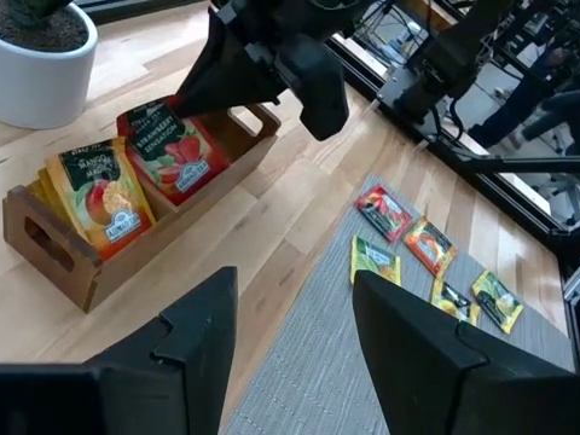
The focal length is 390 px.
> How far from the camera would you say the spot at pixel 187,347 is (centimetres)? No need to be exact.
6 cm.
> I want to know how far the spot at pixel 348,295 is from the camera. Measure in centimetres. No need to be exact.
39 cm.
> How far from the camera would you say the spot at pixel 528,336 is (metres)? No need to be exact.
0.51 m.
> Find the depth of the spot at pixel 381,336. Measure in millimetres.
87 mm.
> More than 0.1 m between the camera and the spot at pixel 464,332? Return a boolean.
False
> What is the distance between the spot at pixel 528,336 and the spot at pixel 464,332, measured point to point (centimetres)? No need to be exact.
54 cm.
